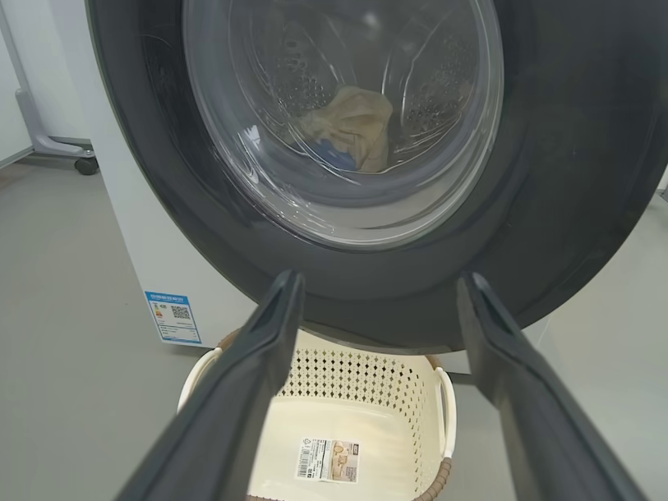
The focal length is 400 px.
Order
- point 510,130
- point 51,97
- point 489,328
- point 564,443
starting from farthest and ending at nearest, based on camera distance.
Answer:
point 51,97
point 510,130
point 489,328
point 564,443

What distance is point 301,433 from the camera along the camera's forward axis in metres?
0.580

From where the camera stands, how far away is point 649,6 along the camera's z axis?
0.527 ft

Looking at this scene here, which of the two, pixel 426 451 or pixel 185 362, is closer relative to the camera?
pixel 426 451

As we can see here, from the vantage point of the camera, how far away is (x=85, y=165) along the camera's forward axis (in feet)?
4.360

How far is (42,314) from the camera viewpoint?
796mm

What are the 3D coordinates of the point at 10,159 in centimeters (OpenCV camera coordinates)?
(-97.7, -27.6, 127.3)

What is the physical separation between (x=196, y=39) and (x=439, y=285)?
329 millimetres

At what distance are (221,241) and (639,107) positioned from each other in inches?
16.22

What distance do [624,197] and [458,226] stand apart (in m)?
0.117

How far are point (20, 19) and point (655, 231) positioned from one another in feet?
6.173

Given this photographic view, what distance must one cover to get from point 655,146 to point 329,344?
1.496ft

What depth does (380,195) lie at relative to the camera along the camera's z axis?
47.2cm

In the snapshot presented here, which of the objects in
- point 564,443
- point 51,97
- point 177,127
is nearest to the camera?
point 564,443

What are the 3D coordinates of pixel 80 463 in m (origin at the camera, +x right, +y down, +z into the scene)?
(-0.332, 0.280, 0.569)

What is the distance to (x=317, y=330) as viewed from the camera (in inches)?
16.65

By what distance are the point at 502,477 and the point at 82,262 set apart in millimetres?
909

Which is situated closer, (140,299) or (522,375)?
(522,375)

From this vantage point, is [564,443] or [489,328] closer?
[564,443]

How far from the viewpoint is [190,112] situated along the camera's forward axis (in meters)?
0.422

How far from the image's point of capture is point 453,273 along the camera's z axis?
0.309 m

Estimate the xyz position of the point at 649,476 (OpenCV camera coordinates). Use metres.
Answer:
(0.427, 0.310, 0.506)

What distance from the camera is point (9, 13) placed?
3.765 ft
